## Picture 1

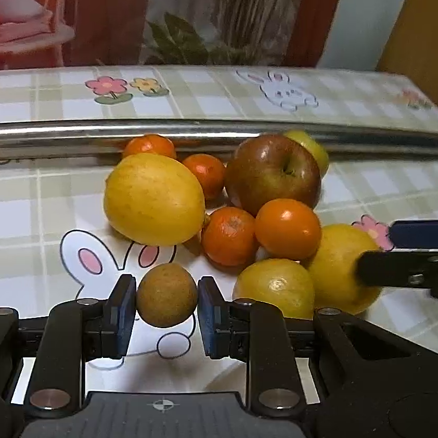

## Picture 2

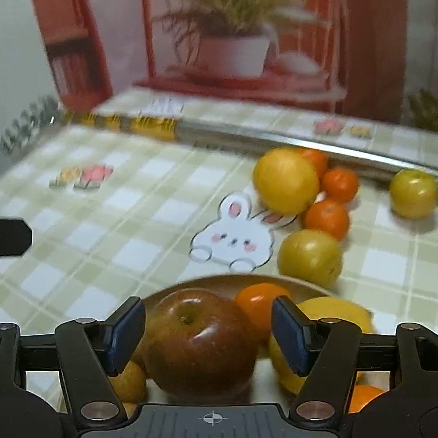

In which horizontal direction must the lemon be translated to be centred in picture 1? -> right
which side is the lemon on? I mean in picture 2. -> right
